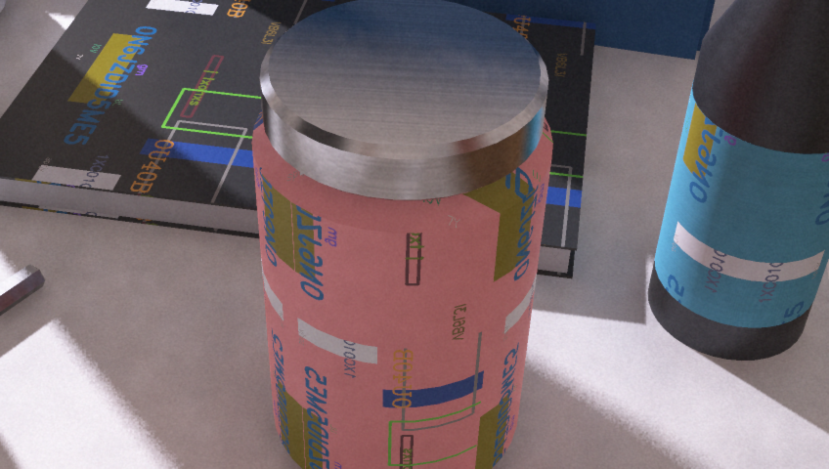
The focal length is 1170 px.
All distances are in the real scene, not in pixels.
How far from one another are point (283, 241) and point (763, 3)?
0.14 m

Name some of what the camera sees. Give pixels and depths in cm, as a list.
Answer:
- jar (400,232): 25.6 cm

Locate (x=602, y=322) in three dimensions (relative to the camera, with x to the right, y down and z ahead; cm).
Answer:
(6.2, 2.9, 38.3)

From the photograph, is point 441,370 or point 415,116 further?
point 441,370

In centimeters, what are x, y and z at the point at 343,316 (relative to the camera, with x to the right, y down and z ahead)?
(-1.7, 1.9, 27.6)

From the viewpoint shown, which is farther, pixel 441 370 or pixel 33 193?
pixel 33 193

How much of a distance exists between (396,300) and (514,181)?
0.126ft

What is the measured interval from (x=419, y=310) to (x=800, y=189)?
12.3 cm

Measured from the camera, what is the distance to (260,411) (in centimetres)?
35.1

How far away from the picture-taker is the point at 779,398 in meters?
0.36

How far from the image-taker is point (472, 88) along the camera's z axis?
263 mm

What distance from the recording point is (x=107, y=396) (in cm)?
35.4

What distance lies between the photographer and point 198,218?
410mm

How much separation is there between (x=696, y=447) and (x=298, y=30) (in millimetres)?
170

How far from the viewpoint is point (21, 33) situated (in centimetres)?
50.7

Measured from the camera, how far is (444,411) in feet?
0.98

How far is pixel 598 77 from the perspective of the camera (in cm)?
49.3
